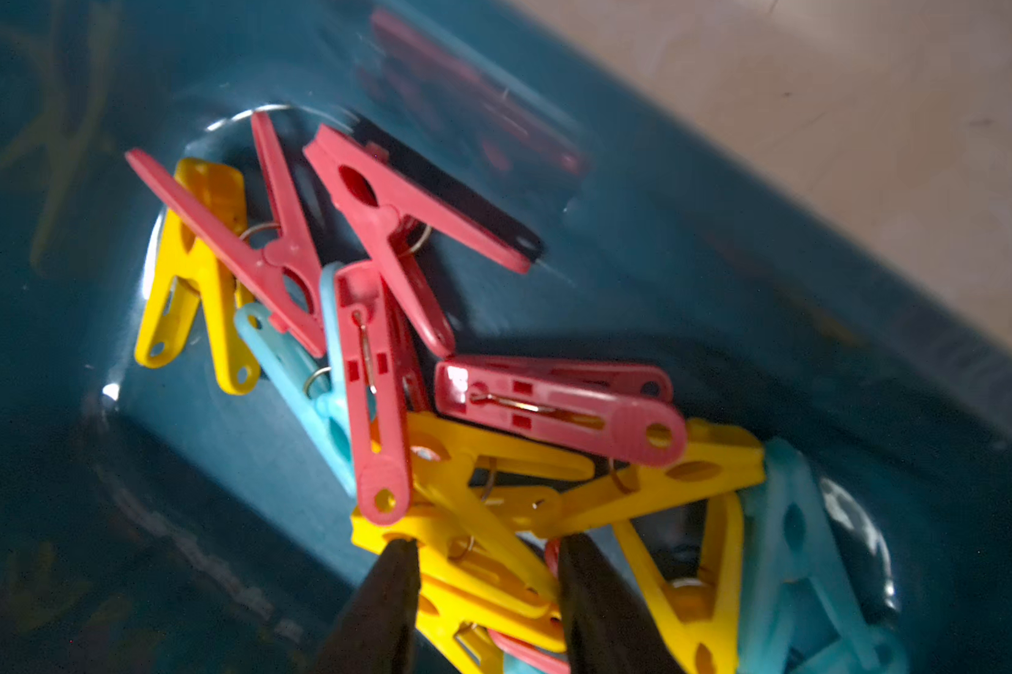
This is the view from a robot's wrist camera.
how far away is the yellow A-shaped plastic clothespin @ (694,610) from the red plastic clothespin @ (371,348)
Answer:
Around 99 millimeters
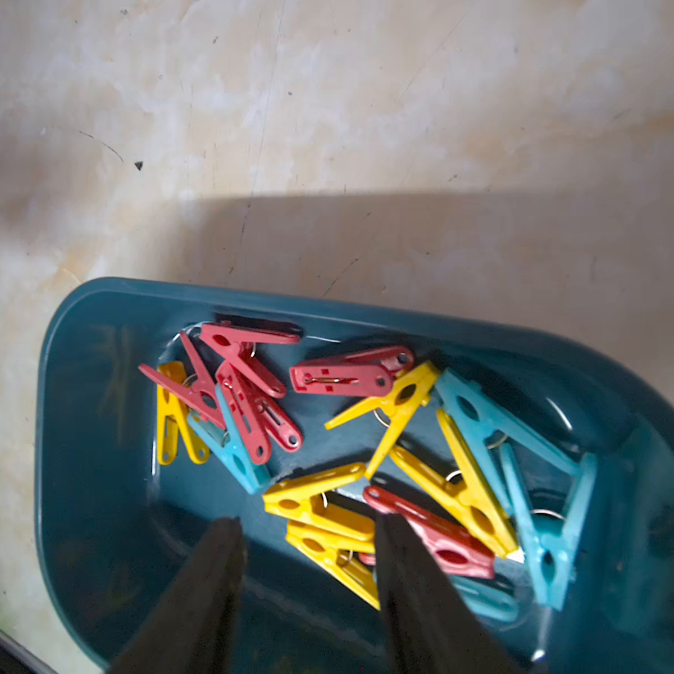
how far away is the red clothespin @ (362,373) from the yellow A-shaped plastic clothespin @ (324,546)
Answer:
Around 82 millimeters
